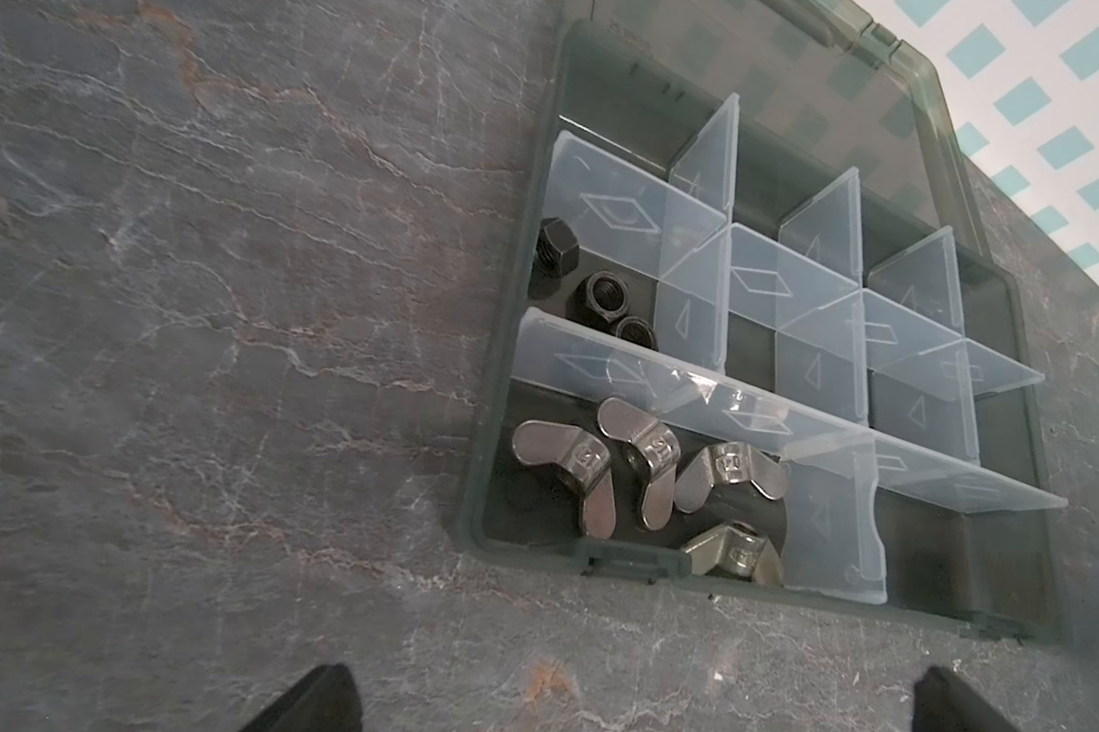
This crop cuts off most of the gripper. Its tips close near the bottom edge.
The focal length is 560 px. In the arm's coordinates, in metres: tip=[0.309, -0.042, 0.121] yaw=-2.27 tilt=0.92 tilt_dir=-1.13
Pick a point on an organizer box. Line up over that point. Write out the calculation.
Organizer box: at (768, 593)
Where the gripper would land: (458, 653)
Error right in the picture ≈ 0.093 m
Error up in the picture ≈ 0.017 m
Picture right, in the arm's axes = (cos(yaw), sin(yaw)) = (cos(-2.27), sin(-2.27)) = (-0.644, -0.765)
Picture up, in the arm's axes = (-sin(yaw), cos(yaw)) = (0.765, -0.644)
Move = error right × picture right + error up × picture up = 0.093 × (-0.644, -0.765) + 0.017 × (0.765, -0.644) = (-0.047, -0.082) m
Target = tip + move = (0.309, -0.042) + (-0.047, -0.082) = (0.262, -0.124) m
Distance to move = √((-0.047)² + (-0.082)²) = 0.095 m
Already lined up (within 0.02 m)? 0.095 ≥ 0.02, so no
